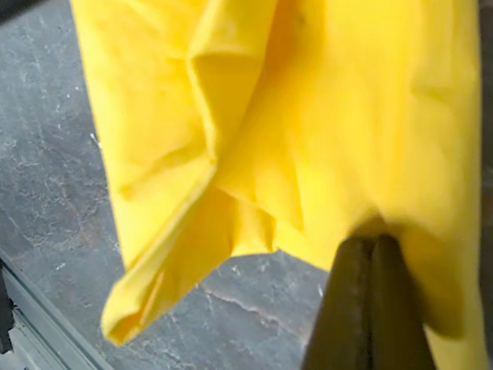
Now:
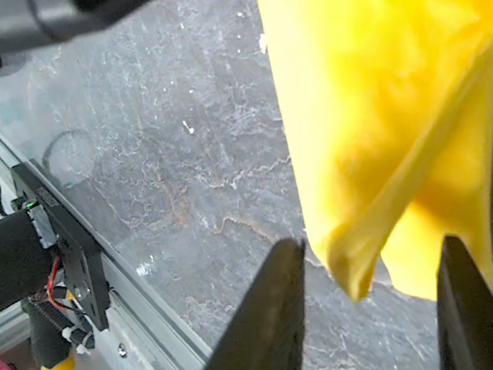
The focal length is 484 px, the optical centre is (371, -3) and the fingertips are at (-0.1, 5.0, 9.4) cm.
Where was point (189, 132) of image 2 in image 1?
[97, 146]
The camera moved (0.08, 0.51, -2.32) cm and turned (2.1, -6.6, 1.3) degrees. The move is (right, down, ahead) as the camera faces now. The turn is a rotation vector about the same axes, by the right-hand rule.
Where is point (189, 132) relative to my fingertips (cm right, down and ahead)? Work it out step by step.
Same point in image 1: (97, 146)
Lens distortion: small
With the camera's turn undone = (97, 146) rotated by (-2.1, 6.6, -1.3) degrees = (167, 162)
Parallax in y = 162 - 132 = 30 px
Pixels from centre = 162 - (-3) = 165 px
Depth = (focal length * move down - pixels from centre * move ahead) / parallax = (484 * 0.51 - 165 * (-2.32)) / 30 = (246.84 - (-382.8)) / 30 = 629.64 / 30 = 21.0 cm
Right of the camera: about -7.9 cm
Down from the camera: about 5.5 cm
Offset = (right, down, depth) - fingertips = (-7.9, 5.5, 21.0) - (-0.1, 5.0, 9.4) = (-7.8, 0.5, 11.6) cm
Would closing now pinch that exact spot? no
